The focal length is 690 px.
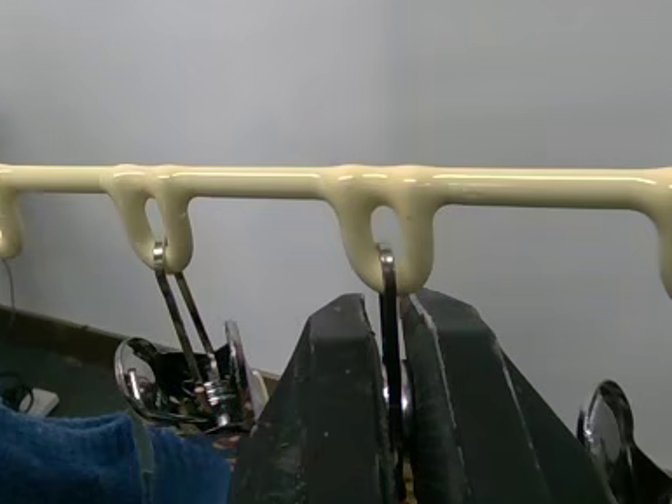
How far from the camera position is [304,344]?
0.08 metres

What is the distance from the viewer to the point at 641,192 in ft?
0.32

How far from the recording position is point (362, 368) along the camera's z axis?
0.249 ft

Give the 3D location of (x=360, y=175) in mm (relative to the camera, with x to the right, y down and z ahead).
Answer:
(4, -12, 106)

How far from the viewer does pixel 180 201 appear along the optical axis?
0.13m

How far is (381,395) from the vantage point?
0.07 m

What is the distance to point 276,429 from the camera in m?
0.07

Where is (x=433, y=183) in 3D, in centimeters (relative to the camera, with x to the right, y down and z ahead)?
(1.5, -1.0, 10.4)

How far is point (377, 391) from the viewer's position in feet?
0.24

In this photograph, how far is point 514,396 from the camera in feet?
0.24

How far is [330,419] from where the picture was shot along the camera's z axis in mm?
69

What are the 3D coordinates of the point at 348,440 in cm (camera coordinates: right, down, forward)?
(0.1, 1.8, 6.6)
